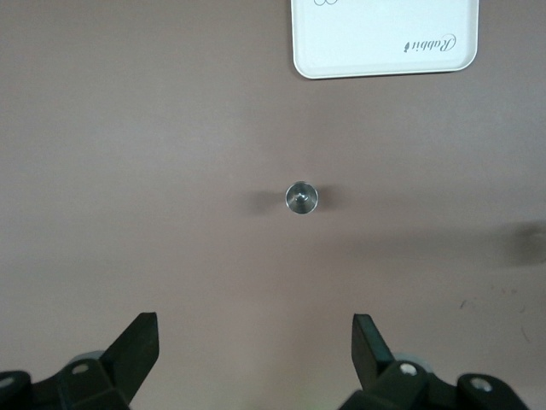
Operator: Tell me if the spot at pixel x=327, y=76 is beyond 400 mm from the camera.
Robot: yes
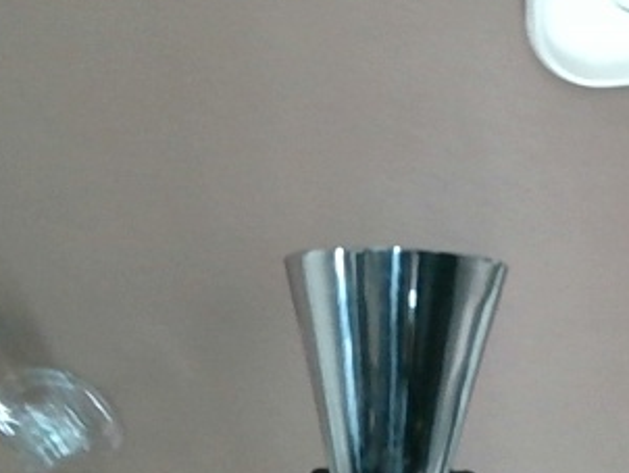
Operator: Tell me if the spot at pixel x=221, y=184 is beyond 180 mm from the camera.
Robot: yes
